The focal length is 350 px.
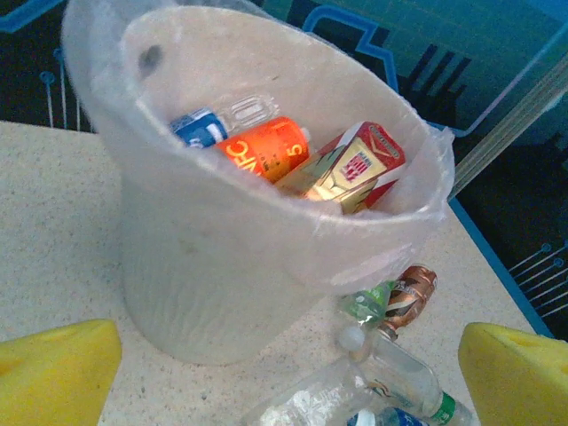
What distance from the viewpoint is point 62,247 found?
1.382 feet

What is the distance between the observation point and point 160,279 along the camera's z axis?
0.280 metres

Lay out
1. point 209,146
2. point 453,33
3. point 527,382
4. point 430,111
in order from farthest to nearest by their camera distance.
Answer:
point 430,111, point 453,33, point 209,146, point 527,382

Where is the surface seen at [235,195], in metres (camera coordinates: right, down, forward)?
(-0.024, -0.008, 0.171)

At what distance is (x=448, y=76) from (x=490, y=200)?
0.341 m

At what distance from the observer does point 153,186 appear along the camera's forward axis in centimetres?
18.6

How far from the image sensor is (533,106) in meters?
0.732

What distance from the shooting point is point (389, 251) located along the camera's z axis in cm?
23.2

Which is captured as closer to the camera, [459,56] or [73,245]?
[73,245]

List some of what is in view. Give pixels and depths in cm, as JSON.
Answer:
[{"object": "orange-labelled bottle", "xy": [265, 150], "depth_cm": 29.6}]

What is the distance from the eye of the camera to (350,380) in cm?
36.2

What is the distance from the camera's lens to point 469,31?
0.588m

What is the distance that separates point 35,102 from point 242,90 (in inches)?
13.52

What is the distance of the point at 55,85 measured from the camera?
1.614 feet

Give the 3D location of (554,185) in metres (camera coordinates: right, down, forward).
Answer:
(0.559, -0.057, 0.706)

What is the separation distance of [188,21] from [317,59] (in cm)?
13.8

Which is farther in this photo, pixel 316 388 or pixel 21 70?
pixel 21 70

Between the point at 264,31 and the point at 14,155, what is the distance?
0.396 meters
